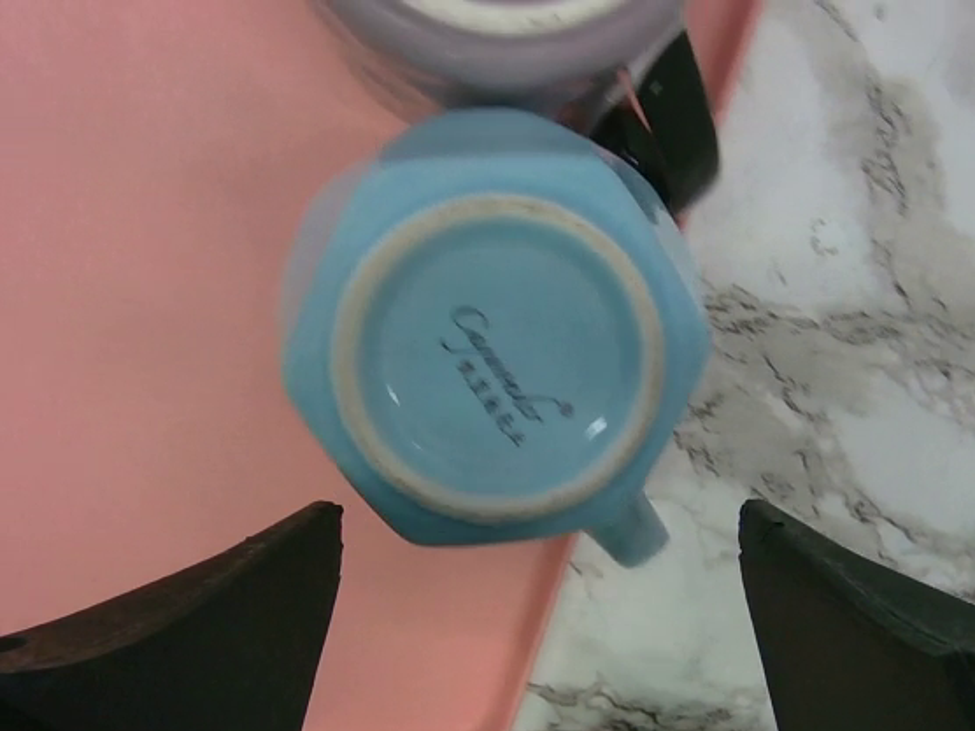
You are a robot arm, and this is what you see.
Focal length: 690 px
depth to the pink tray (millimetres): 194
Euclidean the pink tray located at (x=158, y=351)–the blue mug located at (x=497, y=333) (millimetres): 144
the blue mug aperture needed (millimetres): 63
